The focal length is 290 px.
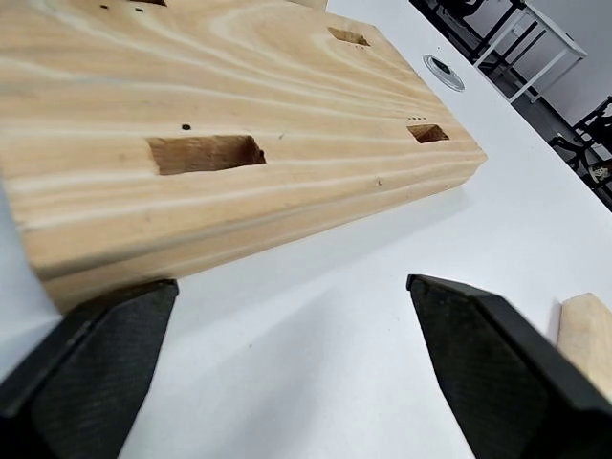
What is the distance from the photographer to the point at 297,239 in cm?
13.3

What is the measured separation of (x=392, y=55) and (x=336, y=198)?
0.17m

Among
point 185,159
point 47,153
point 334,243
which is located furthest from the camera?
point 334,243

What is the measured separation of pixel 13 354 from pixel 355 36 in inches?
9.84

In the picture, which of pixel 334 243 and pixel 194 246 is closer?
pixel 194 246

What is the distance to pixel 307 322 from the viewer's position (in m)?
0.12

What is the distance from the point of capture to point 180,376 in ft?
0.30

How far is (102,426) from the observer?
6.2 centimetres

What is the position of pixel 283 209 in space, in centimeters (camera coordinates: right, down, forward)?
(-0.6, -1.4, 9.5)

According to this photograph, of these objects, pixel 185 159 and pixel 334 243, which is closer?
pixel 185 159

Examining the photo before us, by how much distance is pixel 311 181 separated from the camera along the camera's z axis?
105 millimetres

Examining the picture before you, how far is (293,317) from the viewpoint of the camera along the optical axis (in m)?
0.12

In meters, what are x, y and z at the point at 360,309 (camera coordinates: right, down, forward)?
(0.026, 0.026, 0.131)

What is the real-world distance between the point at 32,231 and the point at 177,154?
45mm

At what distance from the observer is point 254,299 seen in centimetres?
11.3

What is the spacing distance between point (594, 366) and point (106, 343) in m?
0.21

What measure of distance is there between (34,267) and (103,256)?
0.01 m

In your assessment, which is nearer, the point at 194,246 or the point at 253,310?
the point at 194,246

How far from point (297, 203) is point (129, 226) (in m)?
0.05

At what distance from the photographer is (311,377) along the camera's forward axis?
108 millimetres

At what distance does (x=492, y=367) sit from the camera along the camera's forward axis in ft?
0.20

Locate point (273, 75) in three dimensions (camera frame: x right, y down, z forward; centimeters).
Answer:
(-1.3, -7.9, 12.9)

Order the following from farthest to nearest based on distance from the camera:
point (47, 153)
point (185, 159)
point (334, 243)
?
point (334, 243) > point (185, 159) > point (47, 153)
